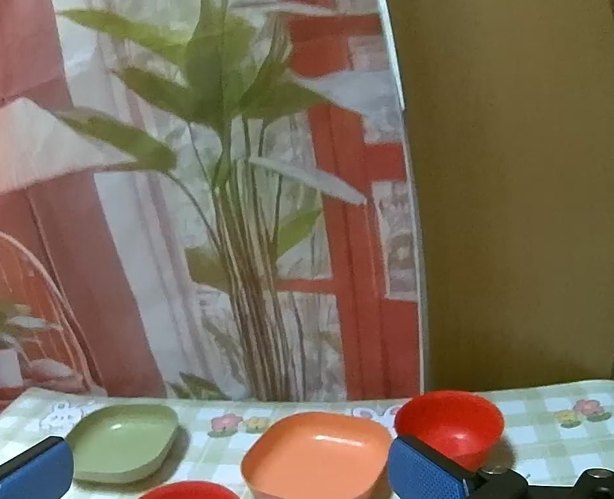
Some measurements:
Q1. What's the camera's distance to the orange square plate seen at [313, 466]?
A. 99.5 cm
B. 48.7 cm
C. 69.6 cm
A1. B.

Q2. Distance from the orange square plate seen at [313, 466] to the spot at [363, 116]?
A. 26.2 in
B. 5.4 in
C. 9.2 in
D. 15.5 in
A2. D.

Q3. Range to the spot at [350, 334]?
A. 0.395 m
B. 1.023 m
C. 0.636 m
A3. C.

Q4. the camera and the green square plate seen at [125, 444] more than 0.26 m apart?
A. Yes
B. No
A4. A.

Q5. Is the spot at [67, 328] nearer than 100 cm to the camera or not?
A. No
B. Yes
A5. B.

